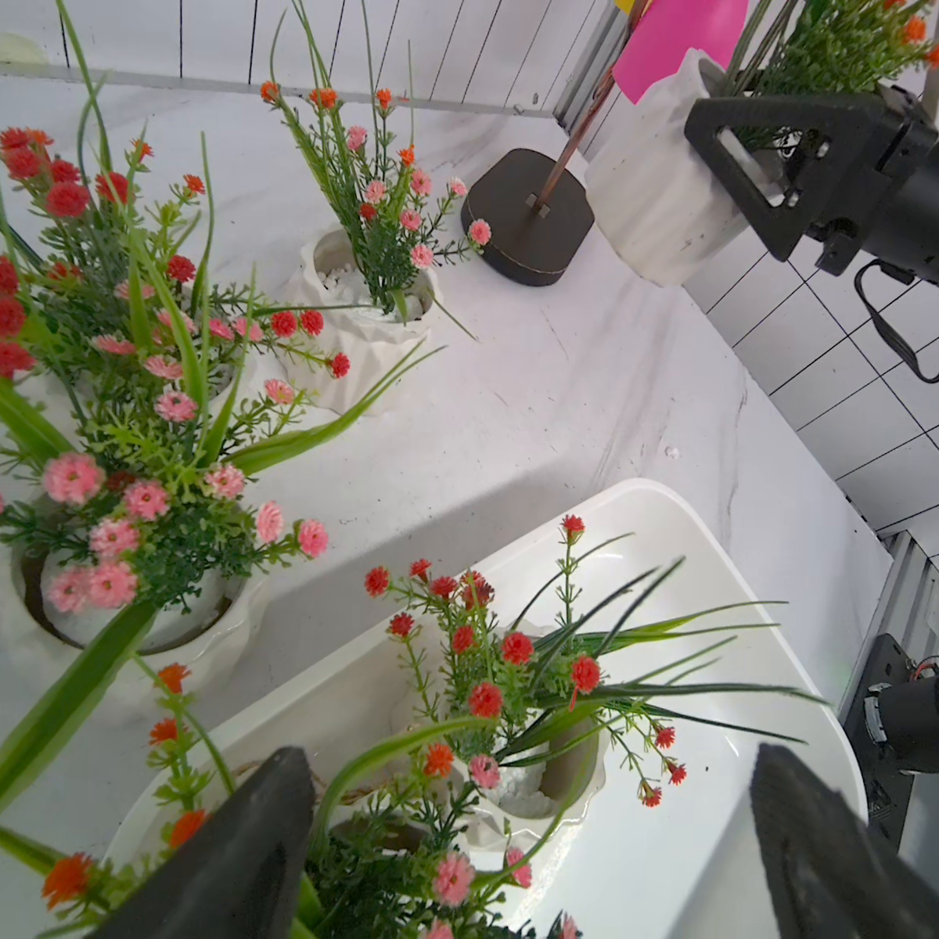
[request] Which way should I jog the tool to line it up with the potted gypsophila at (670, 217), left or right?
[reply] right
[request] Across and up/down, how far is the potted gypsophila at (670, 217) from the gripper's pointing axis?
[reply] Right by 8.2 cm and up by 7.4 cm.
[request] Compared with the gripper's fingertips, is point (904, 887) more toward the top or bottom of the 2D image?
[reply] Bottom.
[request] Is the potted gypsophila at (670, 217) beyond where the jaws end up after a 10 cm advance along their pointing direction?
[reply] Yes.
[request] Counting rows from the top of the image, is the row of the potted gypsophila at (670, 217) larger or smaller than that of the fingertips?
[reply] Smaller.
